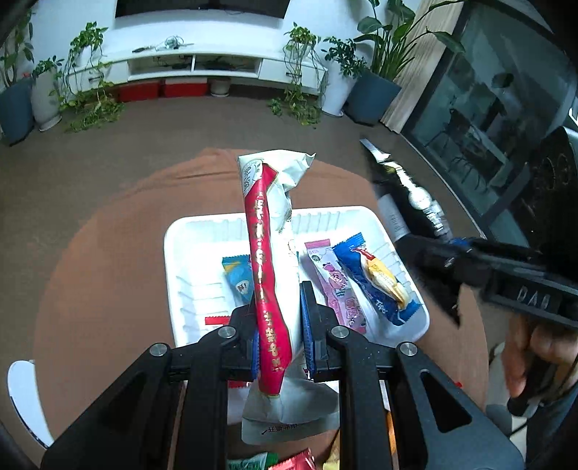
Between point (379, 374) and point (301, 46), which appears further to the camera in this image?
point (301, 46)

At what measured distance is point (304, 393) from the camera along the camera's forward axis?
0.300 feet

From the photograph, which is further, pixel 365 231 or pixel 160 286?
pixel 365 231

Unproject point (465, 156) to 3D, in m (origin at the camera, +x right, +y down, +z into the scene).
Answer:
(1.935, -0.834, 1.789)

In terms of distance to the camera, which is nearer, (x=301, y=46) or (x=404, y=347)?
(x=404, y=347)

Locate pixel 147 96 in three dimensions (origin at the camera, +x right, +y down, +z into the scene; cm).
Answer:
(-106.3, -104.2, 121.8)

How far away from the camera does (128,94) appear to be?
3.643 feet

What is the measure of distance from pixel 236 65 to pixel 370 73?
44.67 inches

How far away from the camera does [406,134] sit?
2.265m

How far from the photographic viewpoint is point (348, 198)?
1.331 feet

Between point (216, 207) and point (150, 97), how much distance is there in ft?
5.461

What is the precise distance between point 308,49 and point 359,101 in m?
0.716

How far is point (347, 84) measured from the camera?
1.601m

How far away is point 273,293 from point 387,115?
2631mm

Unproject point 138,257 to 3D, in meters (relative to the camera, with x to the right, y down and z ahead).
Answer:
(-0.185, 0.029, 0.234)

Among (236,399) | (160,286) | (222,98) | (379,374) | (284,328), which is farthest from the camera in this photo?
(222,98)

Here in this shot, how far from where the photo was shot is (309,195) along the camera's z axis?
37.7 centimetres

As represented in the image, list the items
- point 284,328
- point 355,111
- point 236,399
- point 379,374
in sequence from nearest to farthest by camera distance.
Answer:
point 379,374 < point 284,328 < point 236,399 < point 355,111

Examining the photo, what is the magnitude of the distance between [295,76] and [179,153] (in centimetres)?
107.0

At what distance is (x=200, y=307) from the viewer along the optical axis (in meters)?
0.220

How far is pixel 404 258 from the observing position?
159 millimetres

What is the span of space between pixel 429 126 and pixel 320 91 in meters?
1.403

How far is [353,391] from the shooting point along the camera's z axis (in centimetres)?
5.2
